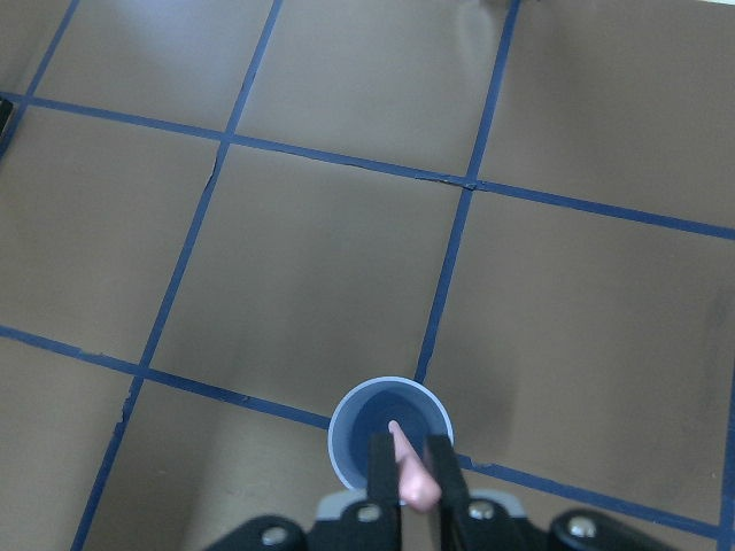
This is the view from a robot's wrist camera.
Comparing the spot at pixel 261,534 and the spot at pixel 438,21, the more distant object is the spot at pixel 438,21.
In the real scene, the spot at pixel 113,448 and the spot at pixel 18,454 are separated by nine centimetres, point to point.
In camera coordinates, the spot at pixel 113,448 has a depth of forty-six centimetres.
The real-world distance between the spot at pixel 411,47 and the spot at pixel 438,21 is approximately four centimetres.
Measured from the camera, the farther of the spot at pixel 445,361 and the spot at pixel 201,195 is the spot at pixel 201,195.
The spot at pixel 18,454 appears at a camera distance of forty-six centimetres.
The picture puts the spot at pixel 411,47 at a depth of fifty-three centimetres.
